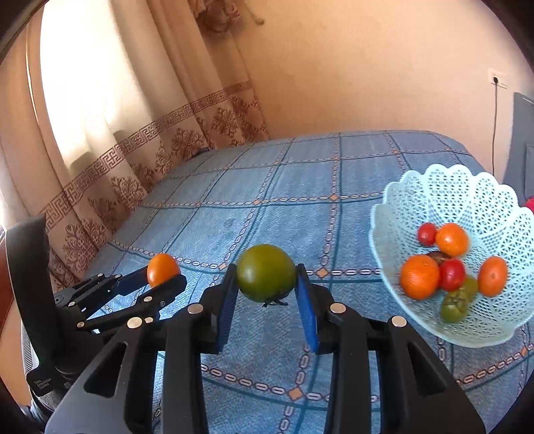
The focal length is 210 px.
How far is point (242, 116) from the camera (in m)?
1.078
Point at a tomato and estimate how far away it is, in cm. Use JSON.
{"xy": [162, 267], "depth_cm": 17.3}
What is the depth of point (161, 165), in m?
0.586
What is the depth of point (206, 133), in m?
0.764
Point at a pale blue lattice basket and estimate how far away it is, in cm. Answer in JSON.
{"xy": [399, 211], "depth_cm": 19.9}
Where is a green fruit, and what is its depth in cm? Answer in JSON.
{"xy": [266, 270], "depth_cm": 10.4}
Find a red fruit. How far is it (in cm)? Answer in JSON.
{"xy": [427, 231], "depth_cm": 17.0}
